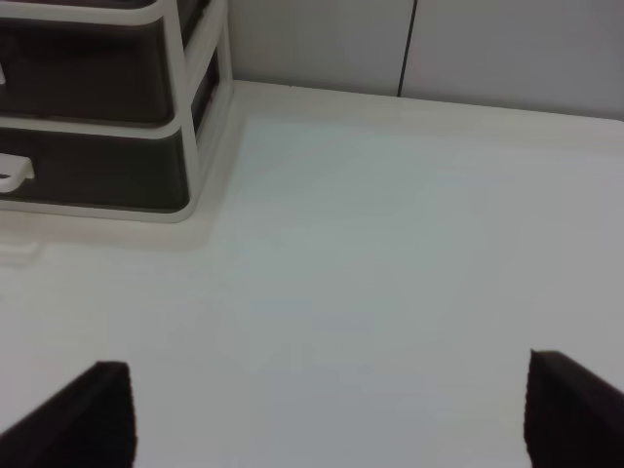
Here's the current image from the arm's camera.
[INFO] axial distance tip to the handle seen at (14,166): 336 millimetres
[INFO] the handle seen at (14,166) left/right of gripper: left
